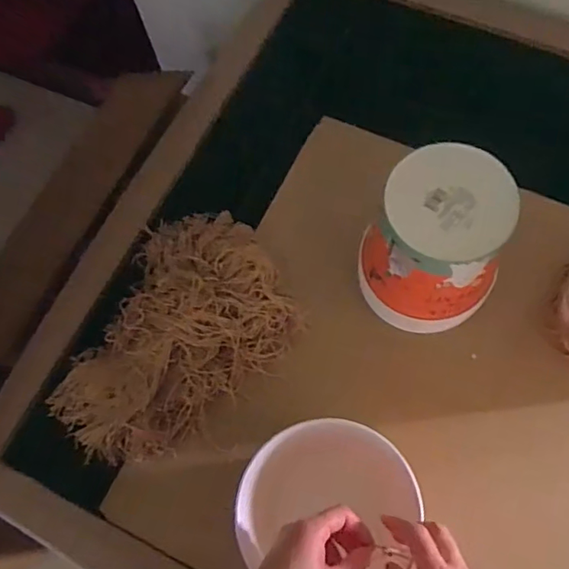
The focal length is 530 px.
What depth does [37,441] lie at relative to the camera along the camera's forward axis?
62.3 cm

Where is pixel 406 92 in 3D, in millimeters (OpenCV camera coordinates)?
(198, -303, 866)

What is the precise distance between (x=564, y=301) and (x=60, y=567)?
1.32m

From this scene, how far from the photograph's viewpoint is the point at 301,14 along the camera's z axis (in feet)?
2.69

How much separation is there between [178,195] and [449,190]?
0.36 meters

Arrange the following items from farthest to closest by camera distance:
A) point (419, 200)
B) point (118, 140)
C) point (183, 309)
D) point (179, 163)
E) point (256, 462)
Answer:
point (118, 140)
point (179, 163)
point (183, 309)
point (419, 200)
point (256, 462)

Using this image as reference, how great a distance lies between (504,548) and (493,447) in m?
0.12

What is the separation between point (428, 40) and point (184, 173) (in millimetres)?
455

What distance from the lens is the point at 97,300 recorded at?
0.68 meters

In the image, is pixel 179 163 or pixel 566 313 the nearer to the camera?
pixel 566 313

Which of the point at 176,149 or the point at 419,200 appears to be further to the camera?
the point at 176,149

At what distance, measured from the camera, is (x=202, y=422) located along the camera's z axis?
610 mm

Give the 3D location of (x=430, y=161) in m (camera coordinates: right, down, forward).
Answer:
(0.146, -0.119, 0.530)

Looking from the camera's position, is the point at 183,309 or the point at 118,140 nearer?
the point at 183,309

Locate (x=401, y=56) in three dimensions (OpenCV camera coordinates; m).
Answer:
(0.188, -0.357, 0.863)

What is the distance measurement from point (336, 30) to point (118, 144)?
1.617 feet

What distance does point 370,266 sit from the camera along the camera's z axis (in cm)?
60.0

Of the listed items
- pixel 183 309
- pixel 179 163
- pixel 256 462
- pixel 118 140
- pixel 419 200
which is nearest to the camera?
pixel 256 462

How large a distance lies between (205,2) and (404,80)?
1.950 feet

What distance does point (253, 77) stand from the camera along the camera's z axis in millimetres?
777

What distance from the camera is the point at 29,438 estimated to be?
2.048 ft

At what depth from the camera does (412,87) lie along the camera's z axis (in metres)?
0.87

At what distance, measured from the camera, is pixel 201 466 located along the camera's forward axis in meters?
0.61
